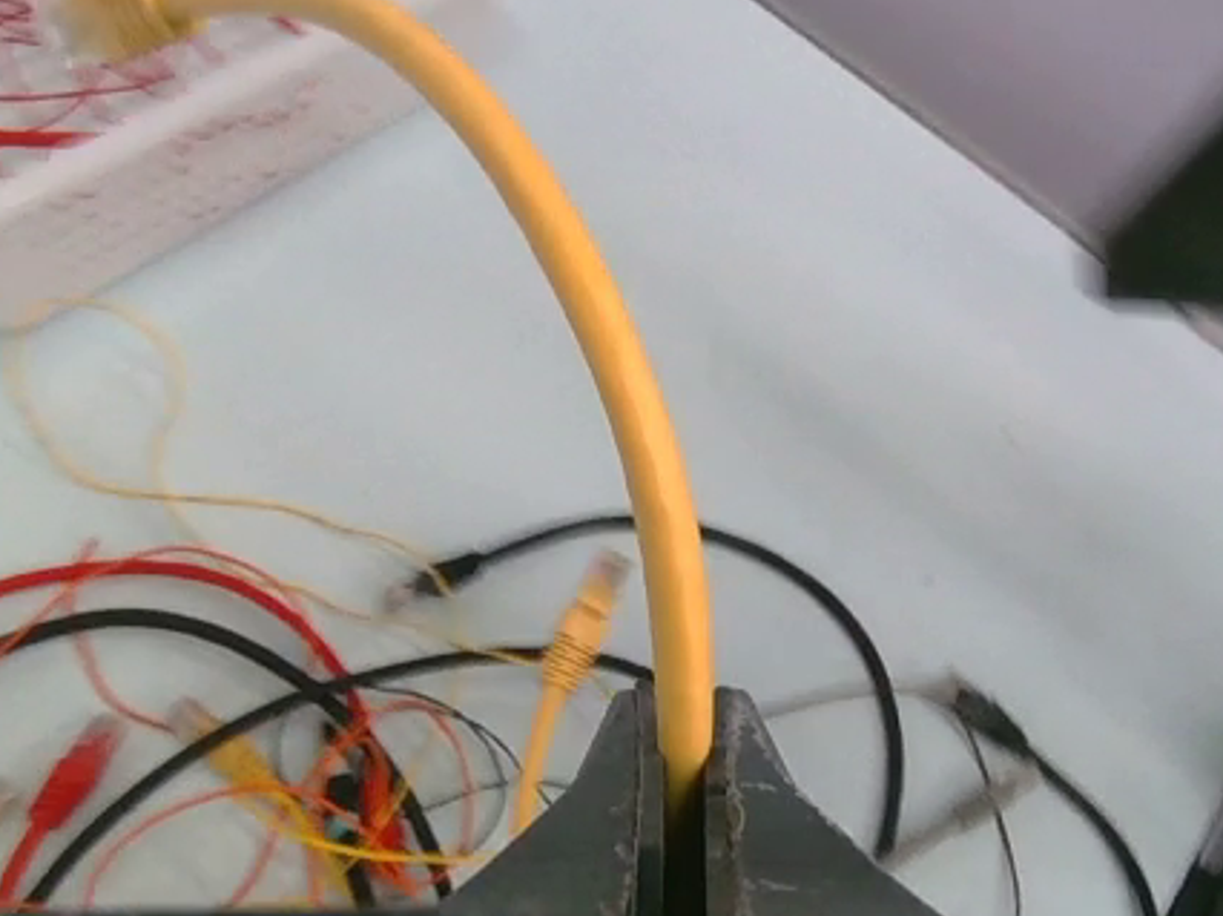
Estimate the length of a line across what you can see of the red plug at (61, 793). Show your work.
True span ≈ 5.9 cm
Endpoints: (4, 869), (117, 720)
Span in pixels = √((117 − 4)² + (869 − 720)²) = 187 px
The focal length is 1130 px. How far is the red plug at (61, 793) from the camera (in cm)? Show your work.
Distance from the camera = focal length × true span ÷ span in pixels = 1130 × 5.9 ÷ 187 = 35.7 cm
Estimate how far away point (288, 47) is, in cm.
42.9
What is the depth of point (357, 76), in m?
0.489
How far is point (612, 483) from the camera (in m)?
0.495
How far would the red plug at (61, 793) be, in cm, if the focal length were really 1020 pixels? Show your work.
Distance from the camera = focal length × true span ÷ span in pixels = 1020 × 5.9 ÷ 187 = 32.2 cm
